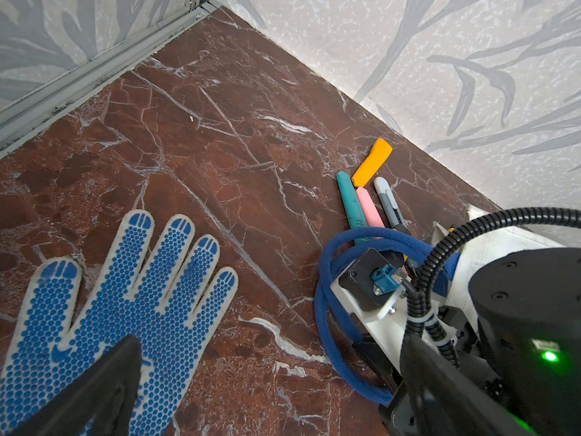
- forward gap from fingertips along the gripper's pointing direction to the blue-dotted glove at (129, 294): 10.3cm.
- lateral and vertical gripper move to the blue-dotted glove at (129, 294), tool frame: 12.3cm to the left and 7.7cm down.
